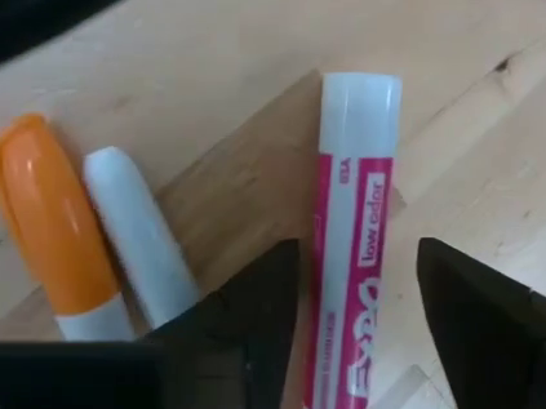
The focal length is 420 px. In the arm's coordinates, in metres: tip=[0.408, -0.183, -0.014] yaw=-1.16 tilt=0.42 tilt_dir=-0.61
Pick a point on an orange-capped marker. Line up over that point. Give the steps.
Orange-capped marker: pixel (43, 209)
Going straight down, the gripper lands at: (361, 260)
Error right in the picture ≈ -0.067 m
Error up in the picture ≈ 0.021 m
Picture right, in the arm's axes = (cos(yaw), sin(yaw)) = (cos(-1.16), sin(-1.16)) = (0.399, -0.917)
Picture up, in the arm's axes = (-sin(yaw), cos(yaw)) = (0.917, 0.399)
Move = error right × picture right + error up × picture up = -0.067 × (0.399, -0.917) + 0.021 × (0.917, 0.399) = (-0.007, 0.070) m
Goal = tip + move = (0.408, -0.183) + (-0.007, 0.070) = (0.401, -0.113) m
Distance to move = √((-0.007)² + 0.070²) = 0.070 m
Lined up to begin with (within 0.02 m)? 0.070 ≥ 0.02, so no
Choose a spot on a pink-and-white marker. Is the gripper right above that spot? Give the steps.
Pink-and-white marker: pixel (351, 183)
Going straight down, the gripper lands at: (361, 260)
Error right in the picture ≈ -0.012 m
Error up in the picture ≈ 0.023 m
Picture right, in the arm's axes = (cos(yaw), sin(yaw)) = (cos(-1.16), sin(-1.16)) = (0.399, -0.917)
Picture up, in the arm's axes = (-sin(yaw), cos(yaw)) = (0.917, 0.399)
Move = error right × picture right + error up × picture up = -0.012 × (0.399, -0.917) + 0.023 × (0.917, 0.399) = (0.016, 0.020) m
Goal = tip + move = (0.408, -0.183) + (0.016, 0.020) = (0.424, -0.163) m
Distance to move = √(0.016² + 0.020²) = 0.026 m
Lined up (within 0.02 m)? 0.026 ≥ 0.02, so no
